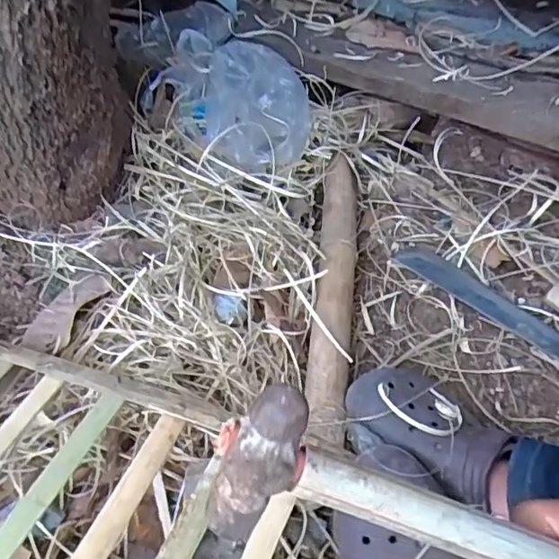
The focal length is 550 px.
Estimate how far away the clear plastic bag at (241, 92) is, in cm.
80.5
